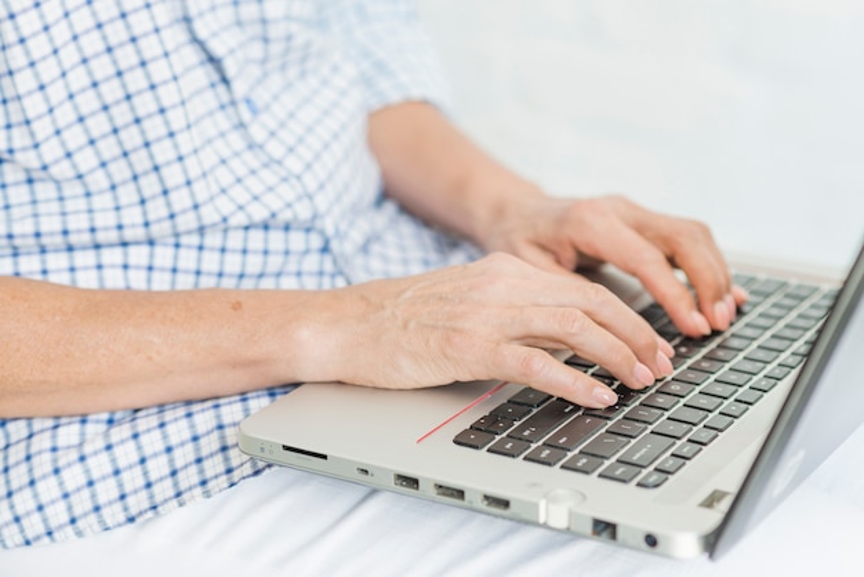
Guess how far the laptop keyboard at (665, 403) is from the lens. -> 47.4 inches
